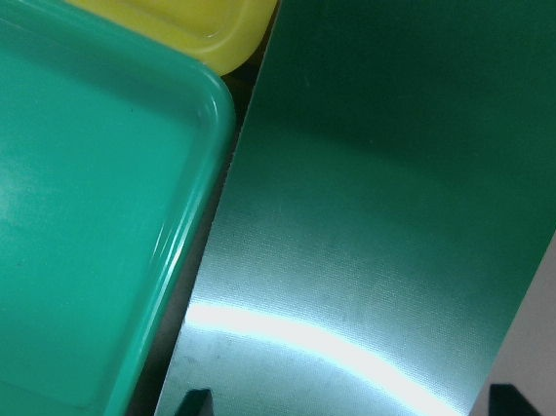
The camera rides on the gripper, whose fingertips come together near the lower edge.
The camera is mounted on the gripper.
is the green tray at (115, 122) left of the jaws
yes
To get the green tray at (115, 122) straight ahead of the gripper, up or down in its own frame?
up
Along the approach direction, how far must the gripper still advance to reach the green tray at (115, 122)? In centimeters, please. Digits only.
10.1
